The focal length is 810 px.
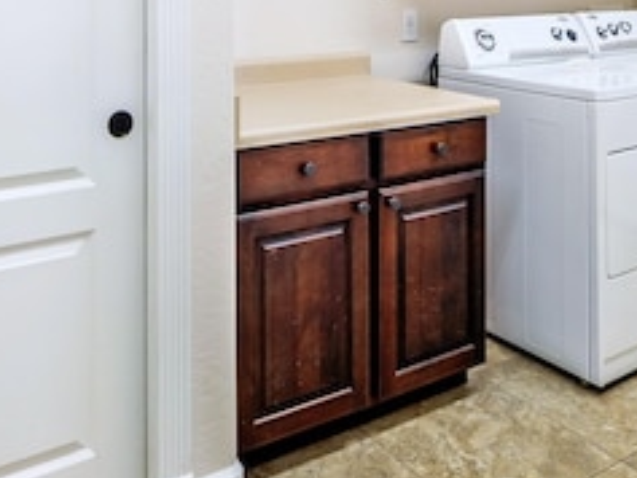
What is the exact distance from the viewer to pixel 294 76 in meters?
2.63

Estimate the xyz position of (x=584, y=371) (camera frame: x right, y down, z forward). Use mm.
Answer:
(790, 384, 2602)

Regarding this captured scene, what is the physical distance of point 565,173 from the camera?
98.2 inches

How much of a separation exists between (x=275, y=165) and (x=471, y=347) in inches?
36.4

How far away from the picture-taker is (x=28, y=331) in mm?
1584

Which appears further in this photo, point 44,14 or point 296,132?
point 296,132

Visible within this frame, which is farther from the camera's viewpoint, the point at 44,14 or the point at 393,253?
the point at 393,253

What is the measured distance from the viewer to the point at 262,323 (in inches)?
78.5

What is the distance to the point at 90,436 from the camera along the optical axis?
1716 millimetres

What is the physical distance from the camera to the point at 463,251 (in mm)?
2410

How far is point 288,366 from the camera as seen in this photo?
6.79ft

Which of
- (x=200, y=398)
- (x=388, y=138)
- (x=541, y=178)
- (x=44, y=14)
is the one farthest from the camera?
(x=541, y=178)

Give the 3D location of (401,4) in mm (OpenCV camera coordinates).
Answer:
(299, -868, 2904)

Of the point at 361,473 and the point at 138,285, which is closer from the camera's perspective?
the point at 138,285

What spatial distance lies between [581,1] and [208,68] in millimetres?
2453

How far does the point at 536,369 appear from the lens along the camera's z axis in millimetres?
2744

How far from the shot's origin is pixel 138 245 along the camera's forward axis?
5.56 feet

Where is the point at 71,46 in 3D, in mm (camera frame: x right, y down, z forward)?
(-490, -380, 1516)

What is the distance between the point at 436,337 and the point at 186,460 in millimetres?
887

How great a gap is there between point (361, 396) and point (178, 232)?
0.82 metres

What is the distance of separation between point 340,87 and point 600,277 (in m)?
0.97

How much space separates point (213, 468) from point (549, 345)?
4.26 ft

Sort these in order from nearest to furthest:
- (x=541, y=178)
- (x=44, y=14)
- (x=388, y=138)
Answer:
(x=44, y=14)
(x=388, y=138)
(x=541, y=178)
